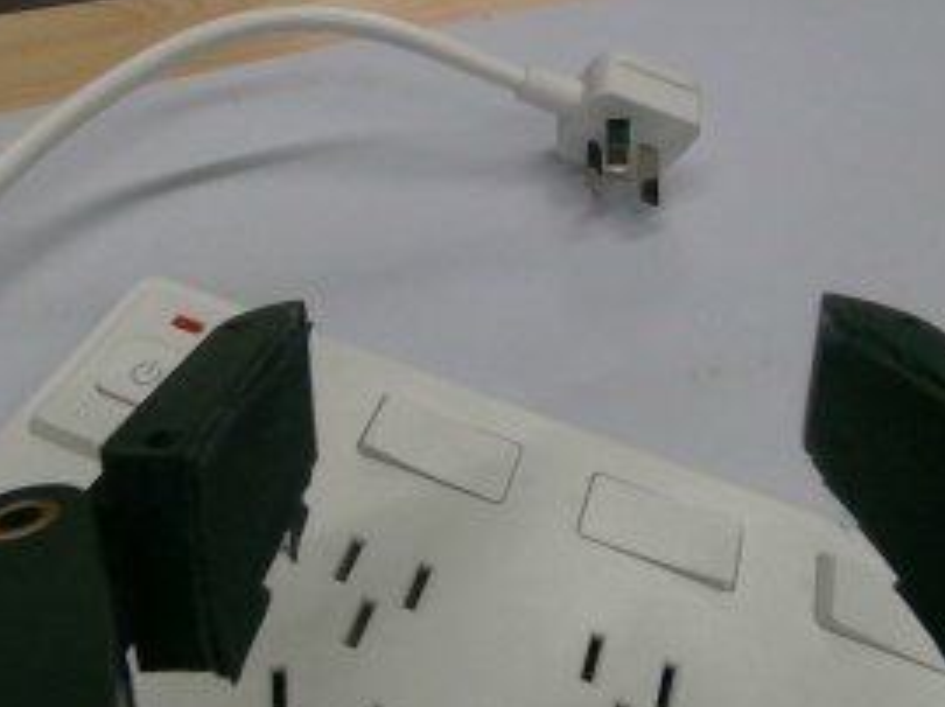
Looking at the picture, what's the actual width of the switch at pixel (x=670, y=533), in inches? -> About 0.5 in.
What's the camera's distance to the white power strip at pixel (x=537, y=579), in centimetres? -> It's roughly 13.2 cm from the lens.
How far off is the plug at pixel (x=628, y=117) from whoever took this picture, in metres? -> Maybe 0.217 m.
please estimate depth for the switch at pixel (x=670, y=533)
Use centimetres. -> 14.0 cm, roughly.
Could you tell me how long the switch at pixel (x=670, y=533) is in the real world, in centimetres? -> Maybe 2.9 cm.
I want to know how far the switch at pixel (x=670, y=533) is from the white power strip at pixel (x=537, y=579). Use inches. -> About 1.1 in.
